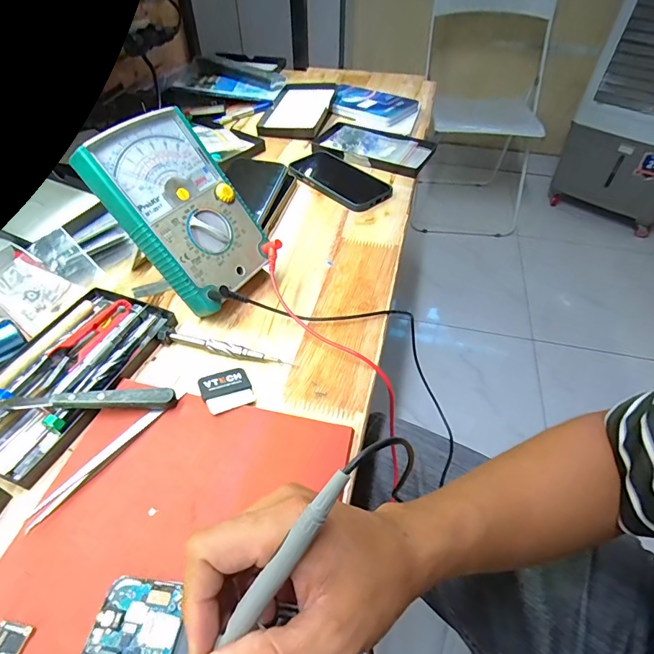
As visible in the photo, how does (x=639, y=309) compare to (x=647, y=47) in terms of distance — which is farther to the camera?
(x=639, y=309)

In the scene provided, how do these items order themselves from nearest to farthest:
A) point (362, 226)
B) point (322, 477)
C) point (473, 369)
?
point (322, 477) < point (362, 226) < point (473, 369)

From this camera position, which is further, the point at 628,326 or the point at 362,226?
the point at 628,326

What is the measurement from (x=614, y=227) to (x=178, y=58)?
1.857 meters

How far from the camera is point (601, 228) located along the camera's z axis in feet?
5.890

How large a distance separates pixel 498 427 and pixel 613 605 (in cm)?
86.6

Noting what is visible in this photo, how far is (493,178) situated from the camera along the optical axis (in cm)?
210.8

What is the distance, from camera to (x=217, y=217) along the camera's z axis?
1.261 ft

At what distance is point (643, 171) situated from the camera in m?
1.578

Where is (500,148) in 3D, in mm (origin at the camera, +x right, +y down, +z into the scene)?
(898, -920, 2091)

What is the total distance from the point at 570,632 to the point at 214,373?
0.391 meters

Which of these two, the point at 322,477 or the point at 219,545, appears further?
the point at 322,477

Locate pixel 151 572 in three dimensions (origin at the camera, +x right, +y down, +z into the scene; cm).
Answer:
(-10.4, 14.6, 24.1)

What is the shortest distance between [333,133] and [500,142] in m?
1.766

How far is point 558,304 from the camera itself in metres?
1.693

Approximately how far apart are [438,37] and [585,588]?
227.1cm

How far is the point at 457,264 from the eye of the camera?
1653 mm

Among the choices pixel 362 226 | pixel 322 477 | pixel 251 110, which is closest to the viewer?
pixel 322 477

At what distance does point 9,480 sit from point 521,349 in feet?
4.405

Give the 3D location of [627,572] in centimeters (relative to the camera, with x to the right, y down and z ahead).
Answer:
(28.6, 23.4, 38.5)

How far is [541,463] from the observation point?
28.7 cm

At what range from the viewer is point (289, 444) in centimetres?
29.7

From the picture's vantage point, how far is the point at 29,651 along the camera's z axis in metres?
0.216
